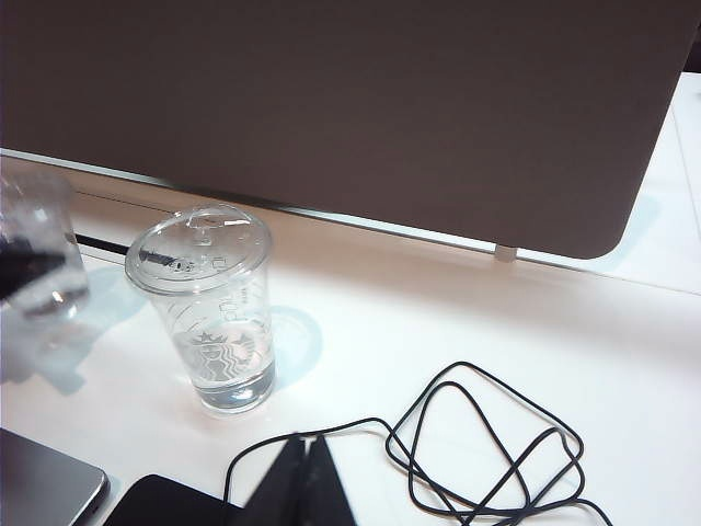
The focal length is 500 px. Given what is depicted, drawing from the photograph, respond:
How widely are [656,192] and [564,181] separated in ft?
0.914

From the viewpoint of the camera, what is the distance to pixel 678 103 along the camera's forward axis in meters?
0.864

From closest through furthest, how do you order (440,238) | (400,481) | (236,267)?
(236,267), (400,481), (440,238)

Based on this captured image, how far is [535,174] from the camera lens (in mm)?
456

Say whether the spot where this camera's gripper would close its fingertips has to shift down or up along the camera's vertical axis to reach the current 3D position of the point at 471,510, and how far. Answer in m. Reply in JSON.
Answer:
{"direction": "down", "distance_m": 0.130}

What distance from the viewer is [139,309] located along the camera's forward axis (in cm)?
50.6

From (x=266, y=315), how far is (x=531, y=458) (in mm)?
221

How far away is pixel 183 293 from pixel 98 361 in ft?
0.679

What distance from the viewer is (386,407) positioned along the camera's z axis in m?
0.404

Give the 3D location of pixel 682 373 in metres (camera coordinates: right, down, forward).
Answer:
(0.274, 0.094, 0.420)

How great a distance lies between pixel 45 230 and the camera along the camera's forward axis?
390mm

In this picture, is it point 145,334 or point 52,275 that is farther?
point 145,334

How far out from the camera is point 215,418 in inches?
15.80

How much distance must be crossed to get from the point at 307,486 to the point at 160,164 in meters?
0.628

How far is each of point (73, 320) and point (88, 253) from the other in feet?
0.383

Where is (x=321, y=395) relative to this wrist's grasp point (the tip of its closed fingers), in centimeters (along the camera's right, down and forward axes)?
(-2.0, 7.4, 31.9)

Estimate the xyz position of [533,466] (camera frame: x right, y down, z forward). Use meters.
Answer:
(0.127, 0.147, 0.360)

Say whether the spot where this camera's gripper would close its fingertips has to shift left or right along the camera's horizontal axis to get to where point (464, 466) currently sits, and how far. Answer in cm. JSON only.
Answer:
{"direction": "right", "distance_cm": 8.7}

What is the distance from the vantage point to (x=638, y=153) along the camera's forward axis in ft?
1.348

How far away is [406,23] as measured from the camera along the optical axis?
410mm

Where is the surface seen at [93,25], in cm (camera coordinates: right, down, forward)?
(-28.0, -25.1, 53.1)

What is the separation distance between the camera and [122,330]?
1.584ft

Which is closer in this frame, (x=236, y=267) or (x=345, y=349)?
(x=236, y=267)

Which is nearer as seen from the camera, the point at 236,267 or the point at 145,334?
the point at 236,267

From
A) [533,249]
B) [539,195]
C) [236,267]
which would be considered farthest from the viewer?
[533,249]

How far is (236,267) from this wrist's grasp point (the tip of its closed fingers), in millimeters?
238

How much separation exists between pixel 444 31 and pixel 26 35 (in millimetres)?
492
